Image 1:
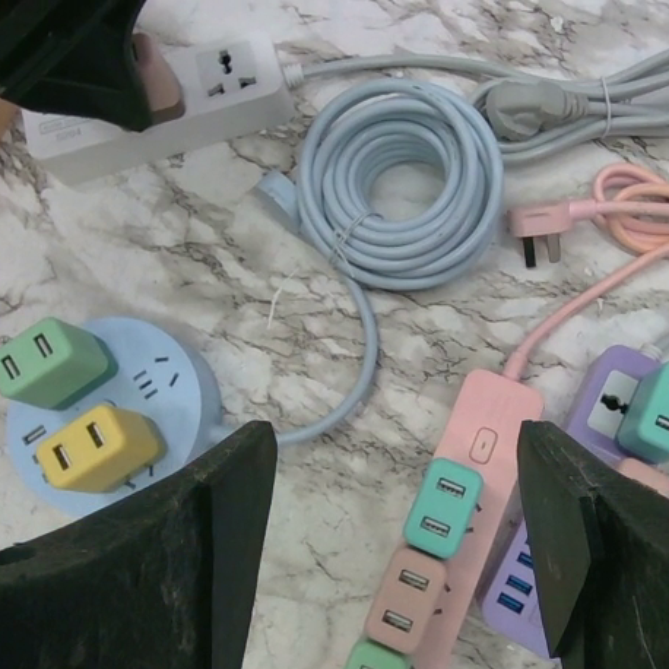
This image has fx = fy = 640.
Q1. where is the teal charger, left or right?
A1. right

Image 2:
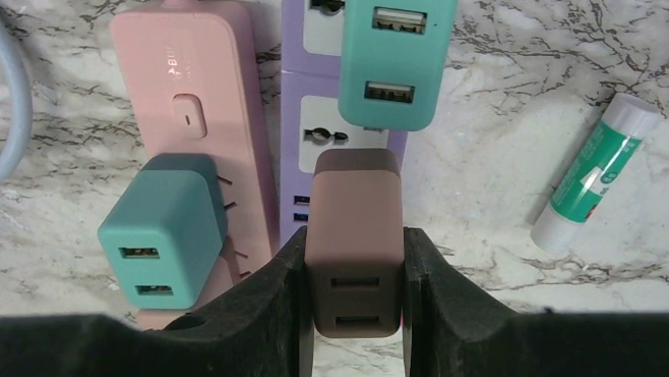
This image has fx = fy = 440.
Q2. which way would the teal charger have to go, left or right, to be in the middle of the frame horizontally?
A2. right

